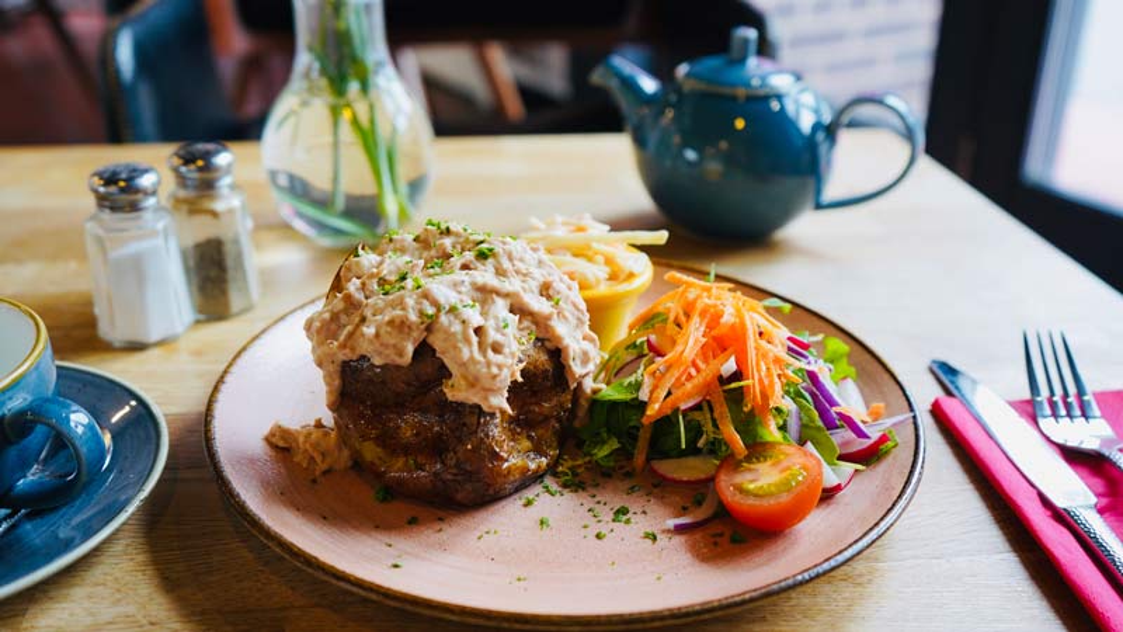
the teal teapot range from camera ... 77.4 cm.
viewer distance to the shaker metal cap at (125, 186) ... 67.2 cm.
the grated carrot depth estimate ... 61.8 cm.
the cherry tomato half distance from lens ... 56.5 cm.
shallower of the point at (458, 398) and the salt shaker at (135, 260) ... The point at (458, 398).
